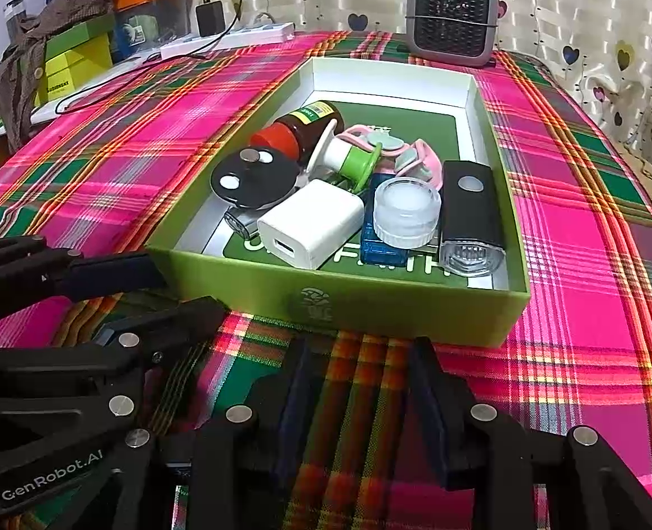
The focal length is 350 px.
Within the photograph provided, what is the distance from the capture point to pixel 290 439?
7.9 cm

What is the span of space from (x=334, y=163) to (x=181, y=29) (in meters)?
0.91

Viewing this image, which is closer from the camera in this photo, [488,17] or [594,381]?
[594,381]

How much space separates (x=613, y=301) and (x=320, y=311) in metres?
0.15

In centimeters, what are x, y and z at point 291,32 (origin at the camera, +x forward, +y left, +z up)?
(52.6, 7.1, 42.1)

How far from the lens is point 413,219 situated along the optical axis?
12.9 cm

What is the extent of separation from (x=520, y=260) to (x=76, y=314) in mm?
208

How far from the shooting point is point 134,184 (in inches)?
8.85

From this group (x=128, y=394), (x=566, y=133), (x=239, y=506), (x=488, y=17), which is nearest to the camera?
(x=239, y=506)

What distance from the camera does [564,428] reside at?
0.318 ft

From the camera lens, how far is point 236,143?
0.18m

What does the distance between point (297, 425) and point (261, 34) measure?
1.949 feet

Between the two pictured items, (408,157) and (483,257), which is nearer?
(483,257)

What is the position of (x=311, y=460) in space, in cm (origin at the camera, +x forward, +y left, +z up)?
(10.3, 0.6, -6.5)

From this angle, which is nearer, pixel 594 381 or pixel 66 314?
pixel 594 381

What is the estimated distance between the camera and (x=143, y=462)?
0.06 metres

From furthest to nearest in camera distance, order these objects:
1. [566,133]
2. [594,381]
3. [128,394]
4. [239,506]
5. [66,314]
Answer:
[566,133], [66,314], [594,381], [128,394], [239,506]

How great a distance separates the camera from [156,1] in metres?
0.59

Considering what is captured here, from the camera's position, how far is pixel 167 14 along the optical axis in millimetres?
654

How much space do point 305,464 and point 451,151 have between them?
0.21m

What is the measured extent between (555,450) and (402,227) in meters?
0.10

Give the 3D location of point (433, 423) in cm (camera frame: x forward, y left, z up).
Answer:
(7.9, -2.7, -4.1)

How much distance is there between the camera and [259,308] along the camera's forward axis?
0.14 m
